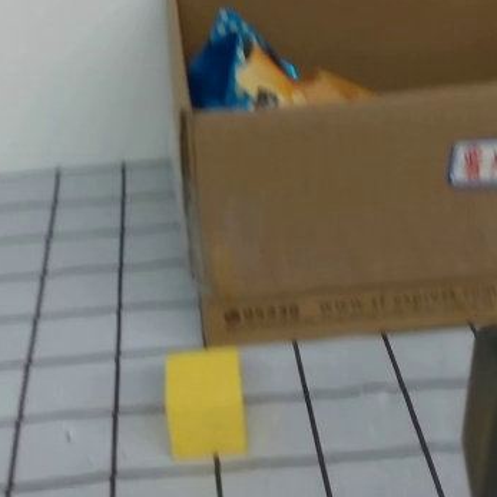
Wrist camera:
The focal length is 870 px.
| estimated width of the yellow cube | 0.035 m |
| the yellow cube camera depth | 0.408 m |
